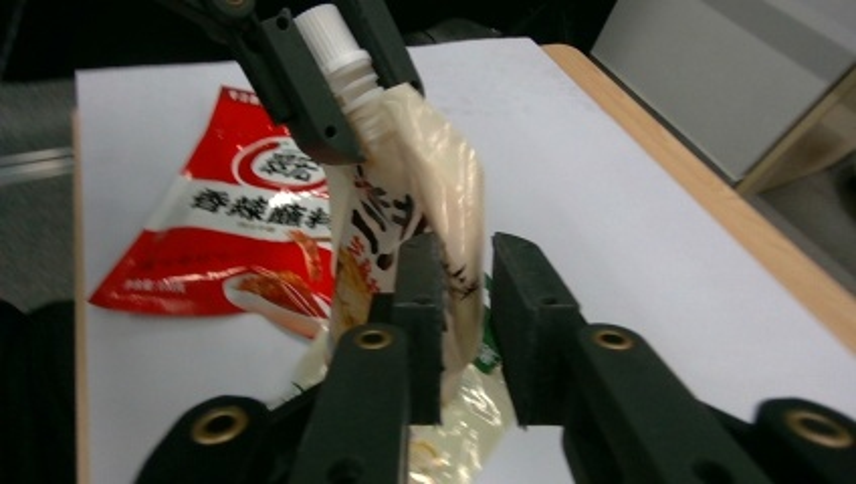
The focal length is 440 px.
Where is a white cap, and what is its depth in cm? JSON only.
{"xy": [334, 47], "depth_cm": 11.3}
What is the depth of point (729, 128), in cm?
131.4
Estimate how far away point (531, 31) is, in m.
1.52
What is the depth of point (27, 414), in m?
0.31
